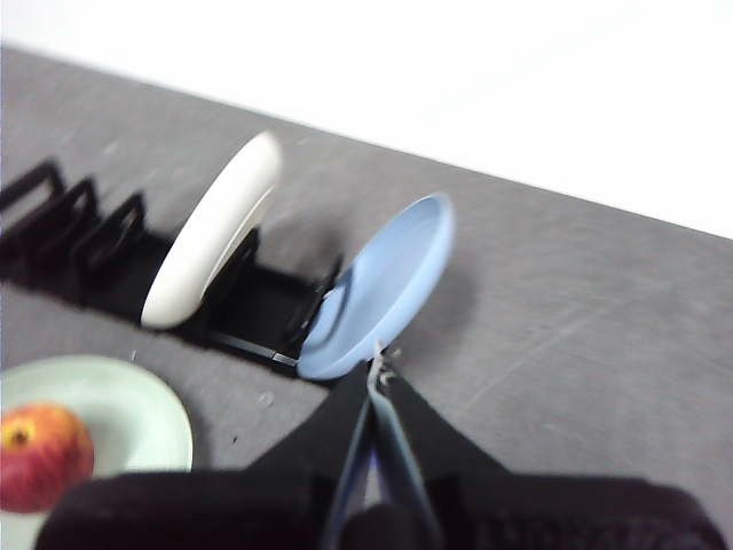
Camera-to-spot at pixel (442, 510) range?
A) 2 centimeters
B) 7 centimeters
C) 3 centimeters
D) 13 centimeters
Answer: B) 7 centimeters
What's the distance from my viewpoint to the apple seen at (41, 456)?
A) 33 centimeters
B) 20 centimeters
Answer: A) 33 centimeters
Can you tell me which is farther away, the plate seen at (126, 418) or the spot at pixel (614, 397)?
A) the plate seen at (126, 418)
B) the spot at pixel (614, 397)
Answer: B) the spot at pixel (614, 397)
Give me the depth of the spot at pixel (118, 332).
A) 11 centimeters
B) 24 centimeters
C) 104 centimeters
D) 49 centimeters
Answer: D) 49 centimeters
